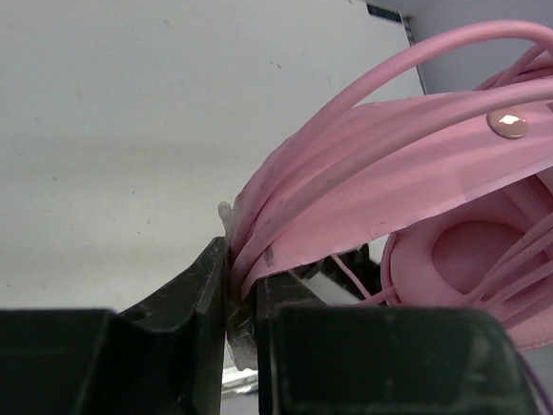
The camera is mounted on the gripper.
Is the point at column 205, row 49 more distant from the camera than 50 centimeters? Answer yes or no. yes
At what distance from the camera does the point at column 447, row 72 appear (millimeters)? 884 millimeters
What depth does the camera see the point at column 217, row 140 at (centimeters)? 57.7 centimeters
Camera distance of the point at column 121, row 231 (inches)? 18.7 inches
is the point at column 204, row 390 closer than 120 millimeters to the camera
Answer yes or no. yes
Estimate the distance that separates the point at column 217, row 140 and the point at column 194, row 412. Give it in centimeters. 52.8 centimeters
